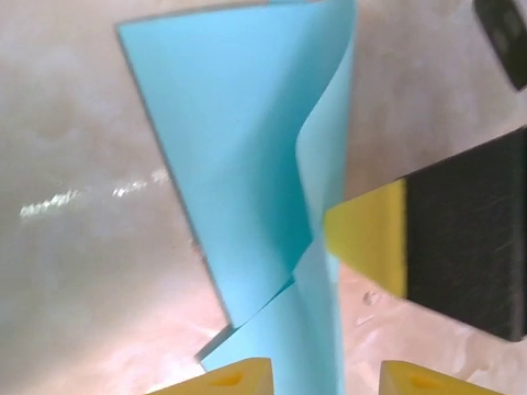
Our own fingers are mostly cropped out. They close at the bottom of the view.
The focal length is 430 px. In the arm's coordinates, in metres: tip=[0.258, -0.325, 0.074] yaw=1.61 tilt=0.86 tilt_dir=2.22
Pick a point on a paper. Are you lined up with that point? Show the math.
Paper: at (244, 86)
Going straight down, the gripper lands at: (195, 328)
Offset right in the picture ≈ 0.017 m
Offset up in the picture ≈ 0.080 m
Picture right, in the arm's axes = (cos(yaw), sin(yaw)) = (cos(1.61), sin(1.61)) = (-0.039, 0.999)
Picture up, in the arm's axes = (-sin(yaw), cos(yaw)) = (-0.999, -0.039)
Move = offset right · picture right + offset up · picture up = 0.017 · (-0.039, 0.999) + 0.080 · (-0.999, -0.039) = (-0.081, 0.014) m
Goal = tip + move = (0.258, -0.325) + (-0.081, 0.014) = (0.177, -0.311) m
Distance to move = √((-0.081)² + 0.014²) = 0.082 m
Lined up (within 0.02 m)? 0.082 ≥ 0.02, so no
